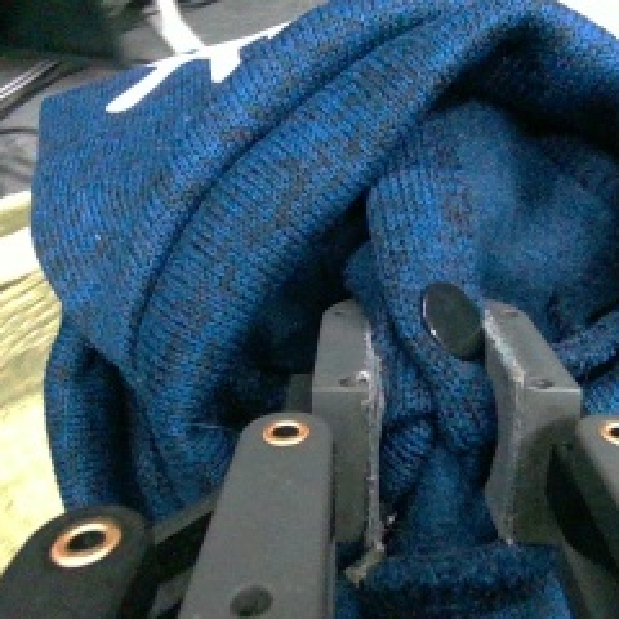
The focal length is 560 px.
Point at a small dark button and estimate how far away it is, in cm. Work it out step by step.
Position in the image: (450, 310)
Edges: (426, 291), (480, 346)
Apparent size = √((480 - 426)² + (346 - 291)²) = 77 px
Physical size ≈ 1.2 cm
Distance from the camera = focal length · physical size / apparent size = 560 · 1.2 / 77 = 8.7 cm
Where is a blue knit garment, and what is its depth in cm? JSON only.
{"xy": [437, 140], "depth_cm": 9.0}
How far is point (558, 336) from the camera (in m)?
0.103
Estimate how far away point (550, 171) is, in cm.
9.9
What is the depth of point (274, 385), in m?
0.096
